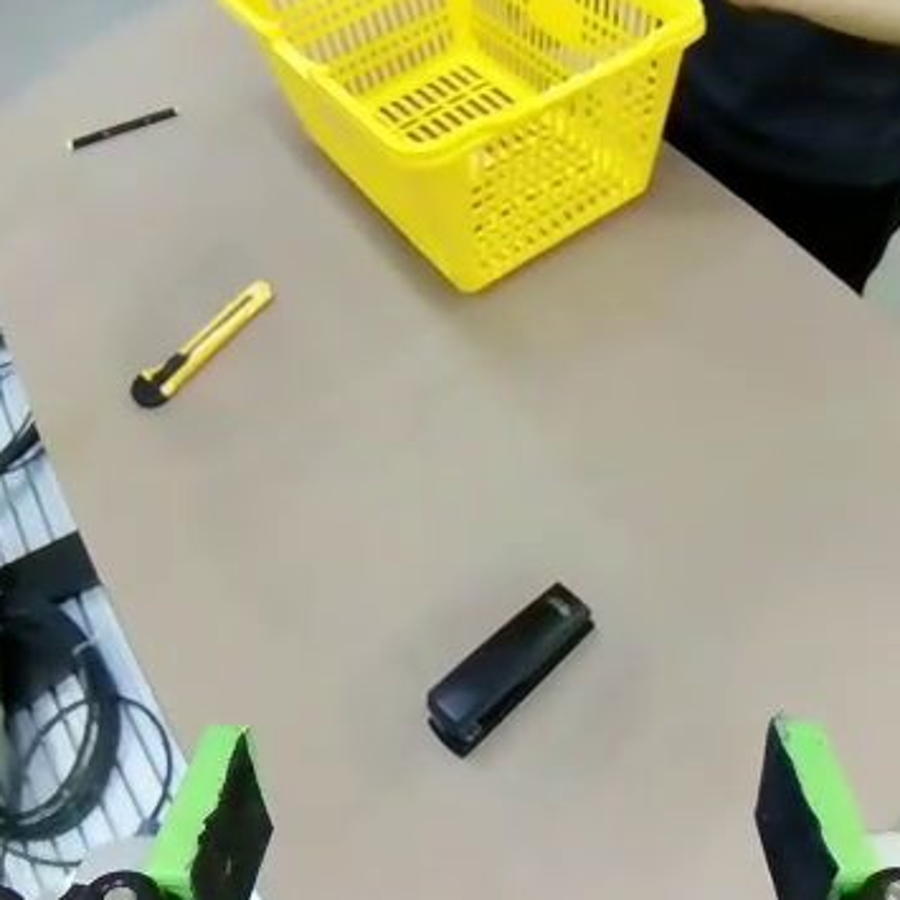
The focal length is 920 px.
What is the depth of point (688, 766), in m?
0.528
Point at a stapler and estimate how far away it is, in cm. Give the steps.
Pixel: (508, 665)
Edges: (436, 735), (574, 597)
Size in the image = sqrt((574 - 436)**2 + (735 - 597)**2) = 195 px
Actual size ~ 11.6 cm
Distance from the camera = focal length * actual size / size in the image = 920 * 11.6 / 195 = 54.7 cm
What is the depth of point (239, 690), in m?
0.584
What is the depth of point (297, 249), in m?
0.772
